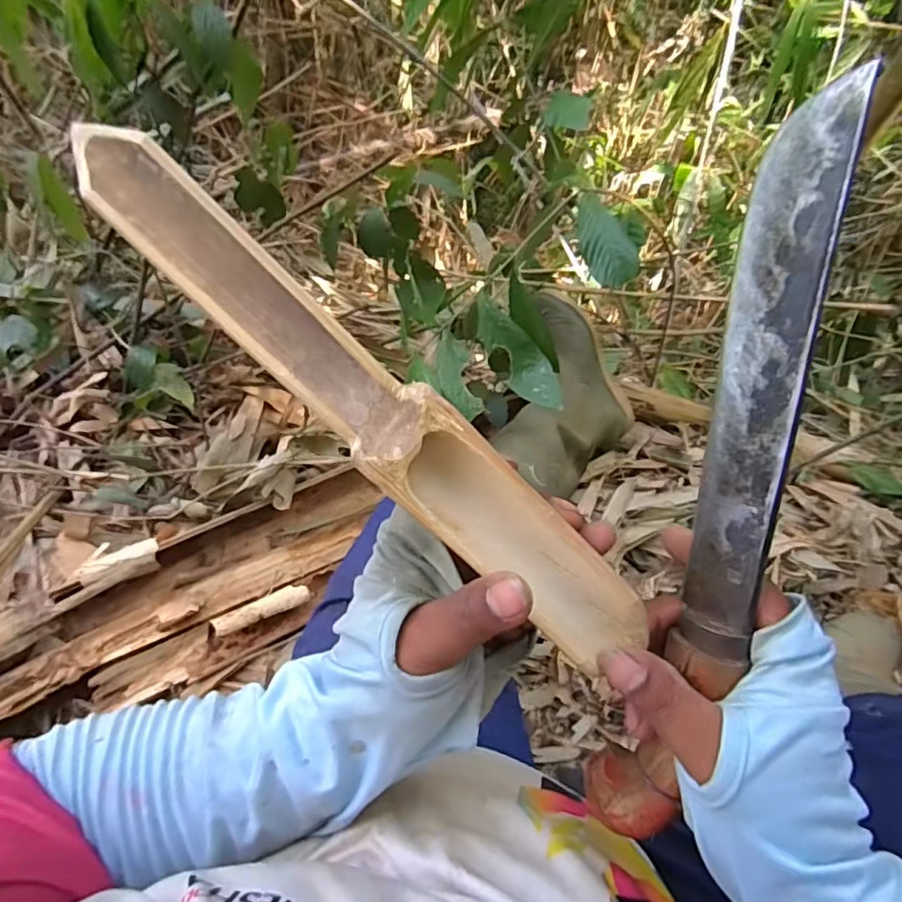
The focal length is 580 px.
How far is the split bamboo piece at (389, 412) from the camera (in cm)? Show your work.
Edges: (85, 122), (621, 648)
Physical size ≈ 29.2 cm
Size in the image = √((621 - 85)² + (648 - 122)²) = 751 px
Distance = focal length · physical size / size in the image = 580 · 29.2 / 751 = 22.6 cm
